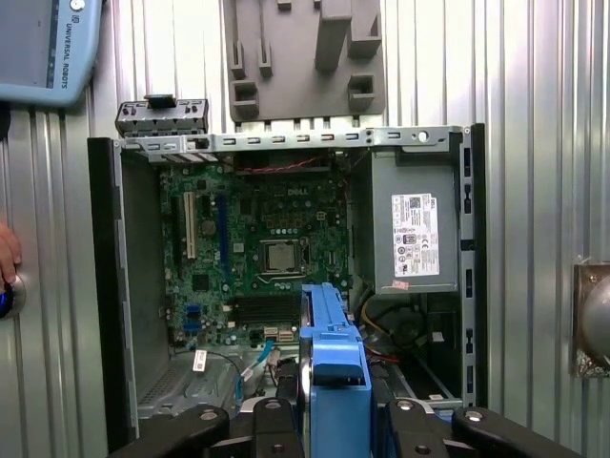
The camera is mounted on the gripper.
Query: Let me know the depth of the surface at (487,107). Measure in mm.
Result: 509 millimeters.
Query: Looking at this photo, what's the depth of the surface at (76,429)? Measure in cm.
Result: Looks like 53.0 centimeters.
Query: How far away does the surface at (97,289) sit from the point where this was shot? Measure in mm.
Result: The surface at (97,289) sits about 342 millimeters away.
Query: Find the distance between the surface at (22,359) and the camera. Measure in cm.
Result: Approximately 52.5 centimeters.
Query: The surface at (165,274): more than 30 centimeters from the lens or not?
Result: yes
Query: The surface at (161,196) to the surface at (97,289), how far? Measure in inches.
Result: About 7.2 inches.
